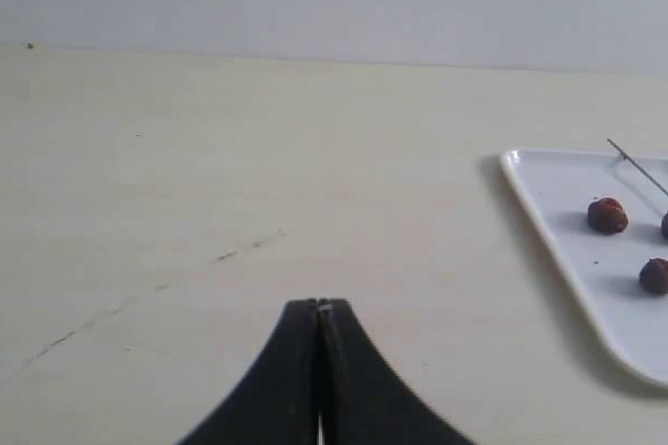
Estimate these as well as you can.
(1) By how much, and which way, is the tray near (x=557, y=190) off to the side of the gripper? Report lengths in millimeters.
Solution: right: 214
